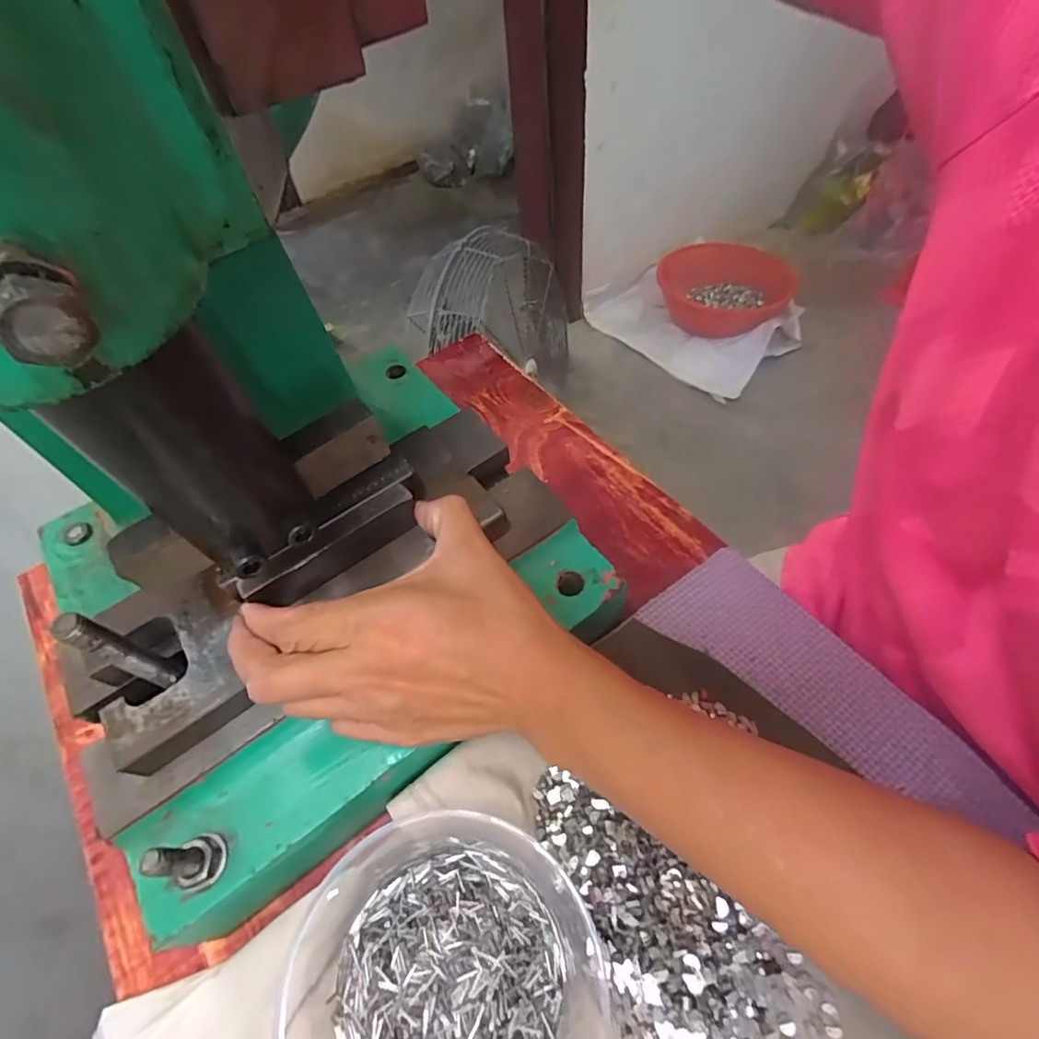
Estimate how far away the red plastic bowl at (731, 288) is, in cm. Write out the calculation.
Opposite edges: (658, 284), (797, 284)
Physical size ≈ 40.9 cm
Apparent size = 797 - 658 = 139 px
Focal length ≈ 530 px
Depth = focal length * physical size / apparent size = 530 * 40.9 / 139 = 155.9 cm
